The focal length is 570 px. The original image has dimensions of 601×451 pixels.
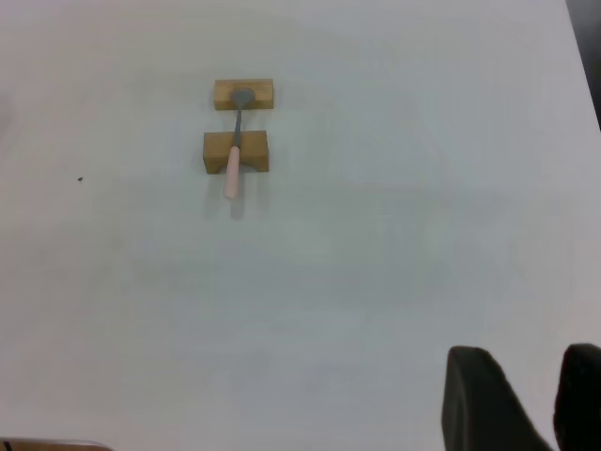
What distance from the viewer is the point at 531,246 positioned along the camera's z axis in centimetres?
53.5

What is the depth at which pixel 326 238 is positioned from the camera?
0.538 meters

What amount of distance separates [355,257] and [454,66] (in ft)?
0.889

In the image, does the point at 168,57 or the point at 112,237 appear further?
the point at 168,57

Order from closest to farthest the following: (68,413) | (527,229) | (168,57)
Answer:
(68,413) < (527,229) < (168,57)

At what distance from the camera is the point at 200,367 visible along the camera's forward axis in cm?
47.8

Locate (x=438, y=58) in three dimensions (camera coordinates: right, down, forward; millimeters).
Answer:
(162, -195, 652)

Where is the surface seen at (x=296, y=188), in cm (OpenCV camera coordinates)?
(0.1, -4.2, 56.6)

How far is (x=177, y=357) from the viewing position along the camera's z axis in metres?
0.482

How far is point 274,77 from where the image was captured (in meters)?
0.637

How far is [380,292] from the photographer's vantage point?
0.512 metres

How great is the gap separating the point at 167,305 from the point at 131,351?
4.8 cm

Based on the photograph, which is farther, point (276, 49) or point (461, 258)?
point (276, 49)

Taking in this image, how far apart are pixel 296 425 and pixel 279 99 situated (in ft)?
1.120

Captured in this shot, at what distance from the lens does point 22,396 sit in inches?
18.34

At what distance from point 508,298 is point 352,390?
0.538 feet

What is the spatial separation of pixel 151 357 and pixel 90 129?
0.260 meters

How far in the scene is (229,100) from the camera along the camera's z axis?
610 mm

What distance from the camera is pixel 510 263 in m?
0.527

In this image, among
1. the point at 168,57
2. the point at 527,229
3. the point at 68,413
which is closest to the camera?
the point at 68,413

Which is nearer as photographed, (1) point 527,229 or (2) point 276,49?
(1) point 527,229

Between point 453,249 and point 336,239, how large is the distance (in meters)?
0.108

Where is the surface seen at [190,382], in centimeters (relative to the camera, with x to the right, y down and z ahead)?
(-8.7, 12.6, 47.2)
